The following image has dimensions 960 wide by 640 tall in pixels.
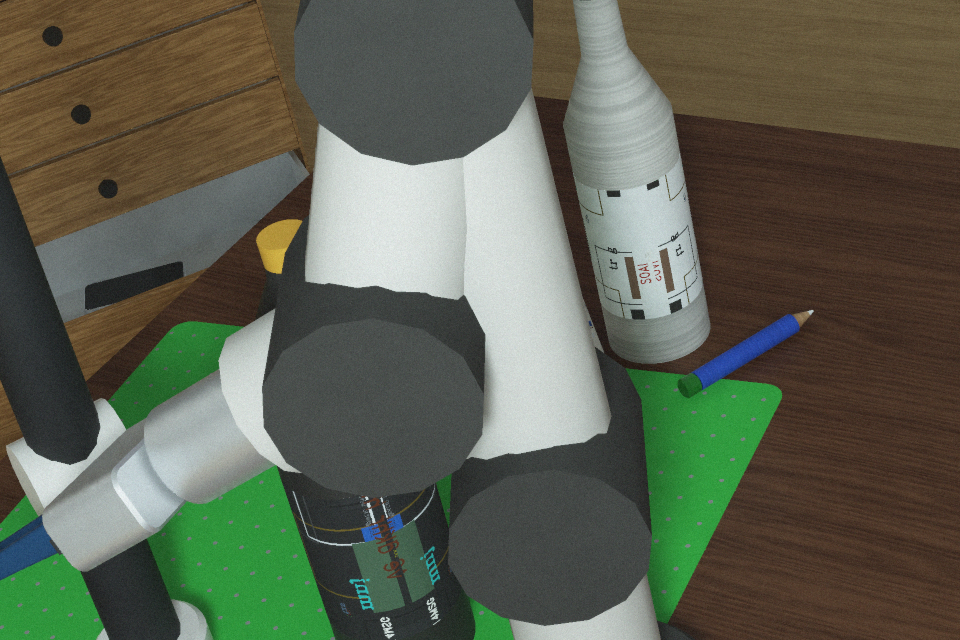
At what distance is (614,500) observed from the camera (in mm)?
1039

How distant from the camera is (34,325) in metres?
1.153

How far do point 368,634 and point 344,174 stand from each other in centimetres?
40.8

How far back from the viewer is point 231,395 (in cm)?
101.1

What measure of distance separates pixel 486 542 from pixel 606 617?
0.098 meters

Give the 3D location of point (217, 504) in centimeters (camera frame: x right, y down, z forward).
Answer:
(-18.7, 13.1, 147.5)

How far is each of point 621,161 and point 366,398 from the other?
48.8cm

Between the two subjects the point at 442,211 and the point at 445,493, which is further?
the point at 445,493

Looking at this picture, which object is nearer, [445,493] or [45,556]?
[45,556]

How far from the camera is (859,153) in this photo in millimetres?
1677

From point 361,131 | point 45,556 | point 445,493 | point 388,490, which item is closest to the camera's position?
point 361,131

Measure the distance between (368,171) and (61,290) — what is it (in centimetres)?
219.8

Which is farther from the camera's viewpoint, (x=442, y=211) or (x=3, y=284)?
(x=3, y=284)

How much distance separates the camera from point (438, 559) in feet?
4.113

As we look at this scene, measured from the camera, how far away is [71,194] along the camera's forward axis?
2.932m

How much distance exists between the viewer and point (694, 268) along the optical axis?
1481 mm

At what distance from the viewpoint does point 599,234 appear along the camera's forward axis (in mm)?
1453

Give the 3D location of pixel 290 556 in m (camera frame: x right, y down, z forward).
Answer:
(-0.129, 0.161, 1.411)

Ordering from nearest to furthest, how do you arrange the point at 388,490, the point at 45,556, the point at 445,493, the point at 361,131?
the point at 361,131 < the point at 388,490 < the point at 45,556 < the point at 445,493

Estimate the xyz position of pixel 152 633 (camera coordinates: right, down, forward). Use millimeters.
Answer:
(-204, 195, 1293)

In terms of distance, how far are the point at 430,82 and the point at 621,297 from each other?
593 millimetres

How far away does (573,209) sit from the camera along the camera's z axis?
1.698m

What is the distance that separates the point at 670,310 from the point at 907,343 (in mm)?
168
